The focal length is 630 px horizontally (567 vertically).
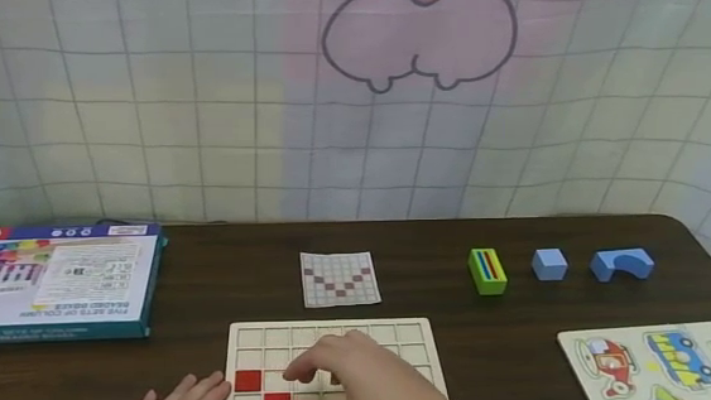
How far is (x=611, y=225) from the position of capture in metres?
0.92

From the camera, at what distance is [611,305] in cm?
78.0

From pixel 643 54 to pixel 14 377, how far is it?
0.80m

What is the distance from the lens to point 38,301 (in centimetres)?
67.9

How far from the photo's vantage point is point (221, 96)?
721mm

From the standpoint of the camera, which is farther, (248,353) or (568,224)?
(568,224)

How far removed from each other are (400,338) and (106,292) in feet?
1.09

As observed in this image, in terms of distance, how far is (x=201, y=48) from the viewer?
673mm

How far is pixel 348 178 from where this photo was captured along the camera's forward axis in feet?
2.72

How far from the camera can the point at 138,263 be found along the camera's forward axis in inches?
29.04

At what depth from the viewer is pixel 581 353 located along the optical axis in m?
0.71

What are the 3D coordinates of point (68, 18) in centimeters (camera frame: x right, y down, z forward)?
(-30.0, -21.1, 63.1)

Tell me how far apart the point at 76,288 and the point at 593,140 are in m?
0.66

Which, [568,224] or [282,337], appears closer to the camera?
[282,337]

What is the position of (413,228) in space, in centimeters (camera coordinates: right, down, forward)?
(8.0, 4.4, 88.6)

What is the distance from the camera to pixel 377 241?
85.4 centimetres

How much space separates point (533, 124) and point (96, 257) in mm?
561

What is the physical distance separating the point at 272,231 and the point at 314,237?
6.0 cm

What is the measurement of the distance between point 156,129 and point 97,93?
8.3 centimetres

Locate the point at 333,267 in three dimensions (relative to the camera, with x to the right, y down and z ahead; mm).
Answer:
(-28, 94, 800)
